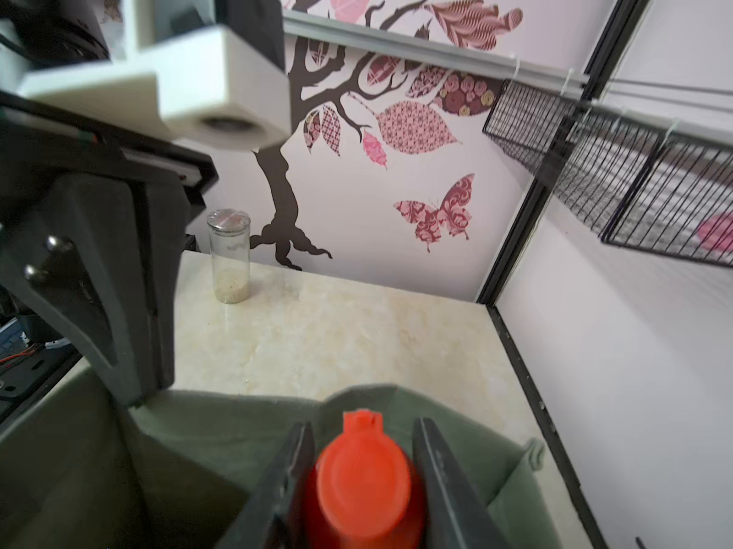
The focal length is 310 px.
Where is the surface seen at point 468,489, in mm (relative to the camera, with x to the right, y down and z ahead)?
(21, 41, 65)

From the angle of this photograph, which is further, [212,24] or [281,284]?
[281,284]

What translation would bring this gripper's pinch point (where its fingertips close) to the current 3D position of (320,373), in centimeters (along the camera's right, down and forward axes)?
(-7.5, 10.0, 40.5)

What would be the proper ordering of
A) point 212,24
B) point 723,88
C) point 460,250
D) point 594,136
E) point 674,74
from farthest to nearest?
point 460,250, point 594,136, point 674,74, point 723,88, point 212,24

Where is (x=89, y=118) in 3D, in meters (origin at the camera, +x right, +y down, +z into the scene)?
(-0.109, -0.057, 0.118)

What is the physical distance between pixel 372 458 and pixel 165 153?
155 millimetres

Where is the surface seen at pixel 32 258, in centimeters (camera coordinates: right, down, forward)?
(-13.4, -0.6, 12.2)

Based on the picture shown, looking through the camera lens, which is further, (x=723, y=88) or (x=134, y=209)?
(x=723, y=88)

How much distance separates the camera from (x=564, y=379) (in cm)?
52.9

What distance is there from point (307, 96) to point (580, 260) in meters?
0.561

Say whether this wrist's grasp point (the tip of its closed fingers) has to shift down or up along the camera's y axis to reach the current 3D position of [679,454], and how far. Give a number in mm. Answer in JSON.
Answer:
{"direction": "down", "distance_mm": 141}

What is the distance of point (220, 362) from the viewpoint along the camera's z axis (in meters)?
0.480

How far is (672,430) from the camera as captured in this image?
1.203 feet

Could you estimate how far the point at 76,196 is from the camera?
10.8cm

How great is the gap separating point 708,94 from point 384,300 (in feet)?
1.799

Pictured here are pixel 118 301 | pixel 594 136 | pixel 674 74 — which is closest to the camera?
pixel 118 301

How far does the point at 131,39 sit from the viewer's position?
94 millimetres

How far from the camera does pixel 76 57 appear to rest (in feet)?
0.440

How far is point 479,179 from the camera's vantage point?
64.5 cm

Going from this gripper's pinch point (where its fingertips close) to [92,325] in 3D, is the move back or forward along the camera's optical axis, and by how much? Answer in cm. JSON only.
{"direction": "forward", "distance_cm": 3.0}

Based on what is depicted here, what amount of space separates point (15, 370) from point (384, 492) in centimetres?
57.2

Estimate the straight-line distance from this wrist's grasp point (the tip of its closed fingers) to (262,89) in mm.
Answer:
109

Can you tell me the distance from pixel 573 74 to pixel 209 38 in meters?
0.639

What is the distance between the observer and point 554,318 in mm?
571

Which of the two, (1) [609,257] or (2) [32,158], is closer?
(2) [32,158]

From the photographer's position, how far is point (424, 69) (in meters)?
0.540

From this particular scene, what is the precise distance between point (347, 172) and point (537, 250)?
1.400 ft
